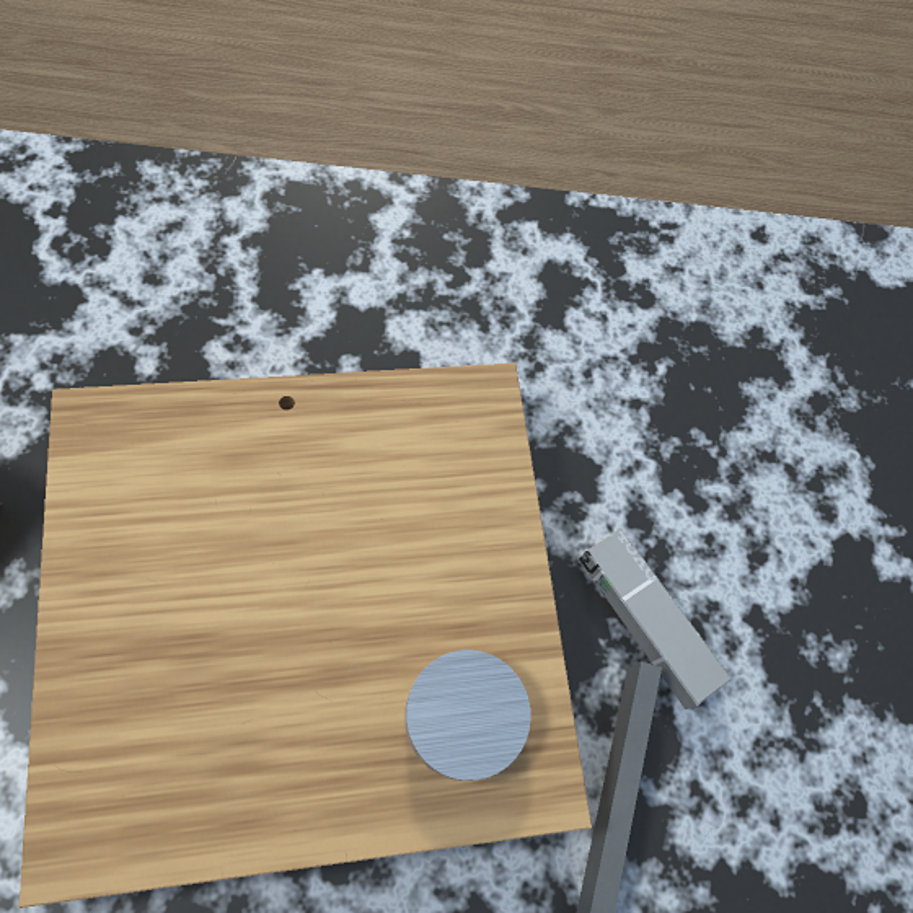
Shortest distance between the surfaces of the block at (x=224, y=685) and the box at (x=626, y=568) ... 2.3 cm
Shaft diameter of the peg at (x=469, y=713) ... 4.6 cm
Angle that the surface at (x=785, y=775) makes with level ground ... 0°
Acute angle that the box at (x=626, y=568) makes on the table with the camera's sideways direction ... 56°
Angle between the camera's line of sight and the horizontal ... 67°
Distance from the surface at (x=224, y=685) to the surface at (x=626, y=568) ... 17.6 cm
